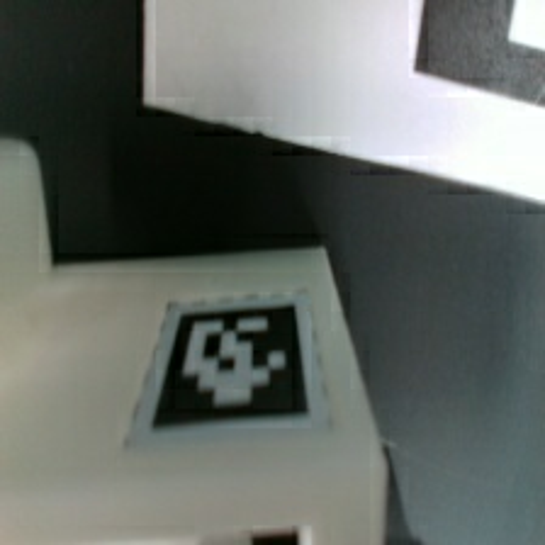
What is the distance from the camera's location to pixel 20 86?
0.075 metres

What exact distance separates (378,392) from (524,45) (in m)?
0.051

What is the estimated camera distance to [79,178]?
79 millimetres

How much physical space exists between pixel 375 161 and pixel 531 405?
0.180 ft

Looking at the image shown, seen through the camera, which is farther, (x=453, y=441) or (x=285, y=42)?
(x=453, y=441)

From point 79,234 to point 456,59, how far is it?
0.080 metres

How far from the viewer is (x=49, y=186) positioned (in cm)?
7.9

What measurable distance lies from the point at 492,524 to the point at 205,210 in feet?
0.287

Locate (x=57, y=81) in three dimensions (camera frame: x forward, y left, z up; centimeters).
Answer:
(7.5, 4.3, 2.1)

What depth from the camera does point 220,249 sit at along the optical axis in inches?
3.29

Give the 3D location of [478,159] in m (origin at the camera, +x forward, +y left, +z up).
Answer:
(0.081, -0.042, 0.013)

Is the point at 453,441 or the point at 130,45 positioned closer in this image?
the point at 130,45

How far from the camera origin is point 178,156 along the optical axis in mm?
79

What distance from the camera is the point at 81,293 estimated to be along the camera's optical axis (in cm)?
8.2

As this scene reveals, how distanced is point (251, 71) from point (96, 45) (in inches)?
1.18

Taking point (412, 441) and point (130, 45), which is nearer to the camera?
point (130, 45)

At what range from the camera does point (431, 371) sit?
0.302ft

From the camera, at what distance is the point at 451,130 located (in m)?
0.079

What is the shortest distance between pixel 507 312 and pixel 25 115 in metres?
0.107

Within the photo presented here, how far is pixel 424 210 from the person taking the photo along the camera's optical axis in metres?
0.084

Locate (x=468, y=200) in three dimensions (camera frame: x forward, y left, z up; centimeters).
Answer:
(8.3, -4.1, 0.8)
